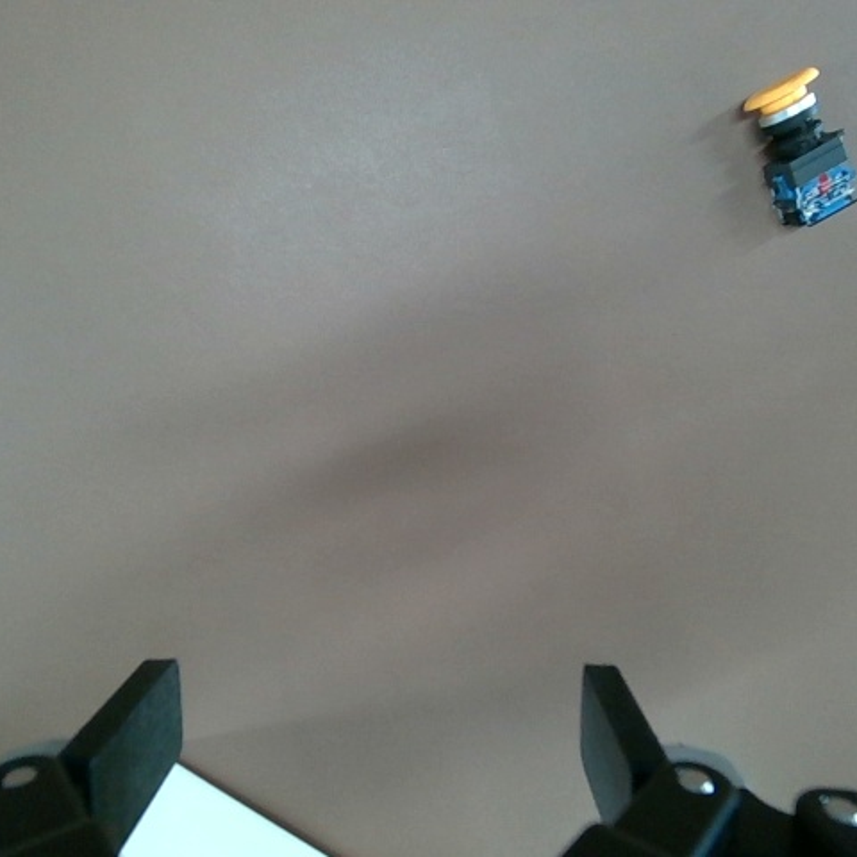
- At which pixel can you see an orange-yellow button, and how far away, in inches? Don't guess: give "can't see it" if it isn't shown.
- (798,143), 15.2 inches
